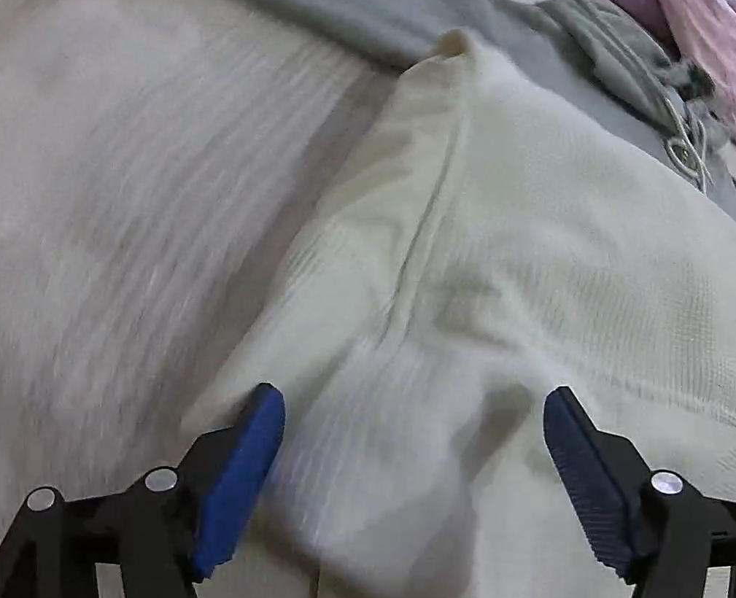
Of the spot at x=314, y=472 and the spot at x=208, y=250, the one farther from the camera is the spot at x=208, y=250.
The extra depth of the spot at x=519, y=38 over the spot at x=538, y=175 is 14.5 centimeters.
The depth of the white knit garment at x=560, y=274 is 14.5 centimeters.
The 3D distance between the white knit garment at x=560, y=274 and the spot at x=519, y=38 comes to 26.6 centimeters.
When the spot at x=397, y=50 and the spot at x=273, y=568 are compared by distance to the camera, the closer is the spot at x=273, y=568.
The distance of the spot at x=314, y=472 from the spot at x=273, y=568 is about 4.7 centimeters.
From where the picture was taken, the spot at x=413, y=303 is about 13.3 centimeters away.
